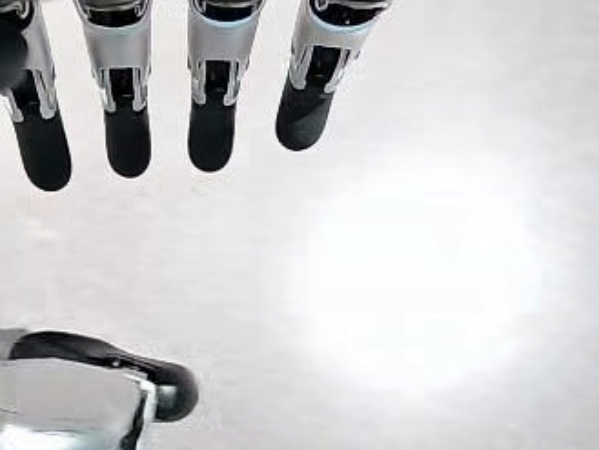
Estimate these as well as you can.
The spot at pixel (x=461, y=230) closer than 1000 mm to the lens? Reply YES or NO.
YES
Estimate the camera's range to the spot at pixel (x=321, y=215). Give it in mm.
Around 633 mm
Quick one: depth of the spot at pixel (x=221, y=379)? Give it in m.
Around 0.582 m
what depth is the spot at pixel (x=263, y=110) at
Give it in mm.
Around 649 mm
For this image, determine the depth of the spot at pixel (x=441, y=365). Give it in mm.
Around 623 mm
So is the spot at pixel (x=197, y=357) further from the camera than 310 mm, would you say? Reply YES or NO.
YES
